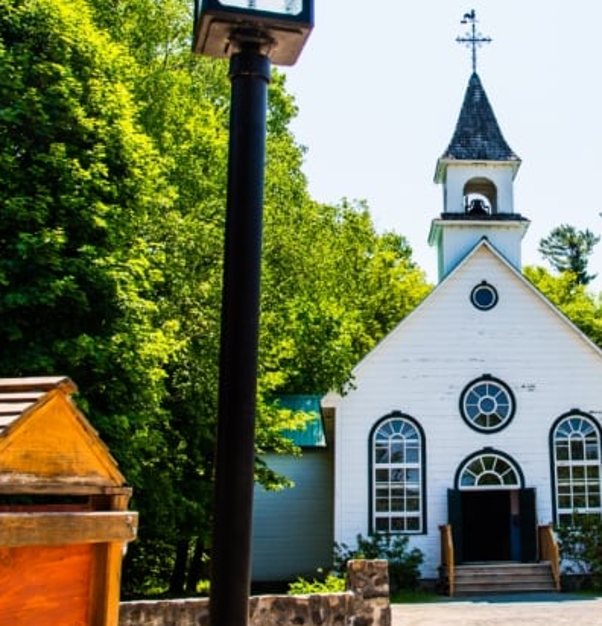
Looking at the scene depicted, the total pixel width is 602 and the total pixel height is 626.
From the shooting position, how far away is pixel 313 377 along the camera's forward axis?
3051 cm

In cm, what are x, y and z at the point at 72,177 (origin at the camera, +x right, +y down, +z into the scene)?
(-394, -235, 1630)

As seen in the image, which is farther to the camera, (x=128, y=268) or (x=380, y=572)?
(x=128, y=268)

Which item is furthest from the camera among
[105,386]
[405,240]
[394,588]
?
[405,240]

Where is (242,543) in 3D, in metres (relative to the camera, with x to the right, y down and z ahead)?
(-0.18, 0.72, 3.00)

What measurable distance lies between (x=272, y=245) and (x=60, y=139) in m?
9.74

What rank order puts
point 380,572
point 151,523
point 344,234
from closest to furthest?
point 380,572 → point 151,523 → point 344,234

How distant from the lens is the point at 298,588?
1792 centimetres

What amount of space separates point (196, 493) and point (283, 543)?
6046mm

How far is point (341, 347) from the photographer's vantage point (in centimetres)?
2760

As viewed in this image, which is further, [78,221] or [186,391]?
[186,391]

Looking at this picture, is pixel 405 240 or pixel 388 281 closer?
pixel 388 281

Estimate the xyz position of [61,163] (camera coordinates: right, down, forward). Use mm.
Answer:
(-4096, -2566, 16204)

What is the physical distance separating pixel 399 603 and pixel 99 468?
18991 millimetres

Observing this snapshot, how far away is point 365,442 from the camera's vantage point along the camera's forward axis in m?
25.2

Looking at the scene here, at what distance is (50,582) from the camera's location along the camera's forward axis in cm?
328

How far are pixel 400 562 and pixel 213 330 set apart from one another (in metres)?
7.67

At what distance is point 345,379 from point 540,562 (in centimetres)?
674

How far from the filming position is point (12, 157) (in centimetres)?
1577

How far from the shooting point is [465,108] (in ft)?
98.4

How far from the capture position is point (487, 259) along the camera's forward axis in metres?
26.1

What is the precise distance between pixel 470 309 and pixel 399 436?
4.00 metres

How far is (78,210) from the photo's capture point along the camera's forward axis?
16.2 meters
